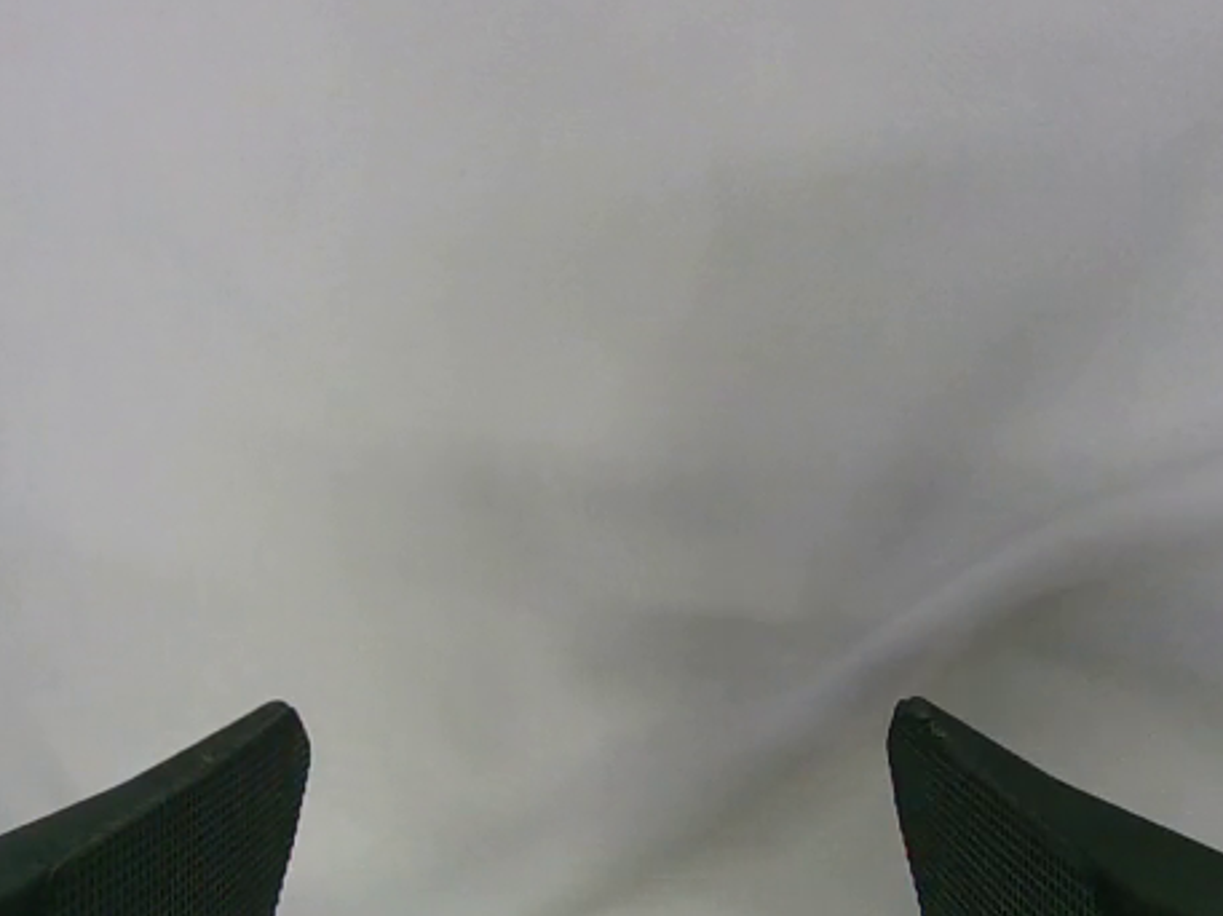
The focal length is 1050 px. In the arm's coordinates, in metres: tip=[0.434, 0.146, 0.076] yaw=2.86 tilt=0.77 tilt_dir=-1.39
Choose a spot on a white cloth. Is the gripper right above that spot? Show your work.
White cloth: pixel (587, 365)
Where the gripper would land: (715, 637)
Gap right in the image ≈ -0.025 m
Gap up in the image ≈ 0.050 m
Image right, in the arm's axes = (cos(yaw), sin(yaw)) = (cos(2.86), sin(2.86)) = (-0.961, 0.278)
Image up, in the arm's axes = (-sin(yaw), cos(yaw)) = (-0.278, -0.961)
Move = gap right * image right + gap up * image up = -0.025 * (-0.961, 0.278) + 0.050 * (-0.278, -0.961) = (0.010, -0.055) m
New position = tip + move = (0.434, 0.146) + (0.010, -0.055) = (0.444, 0.091) m
Distance to move = sqrt(0.010^2 + (-0.055)^2) = 0.056 m
Lined up (within 0.02 m)? 0.056 >= 0.02, so no
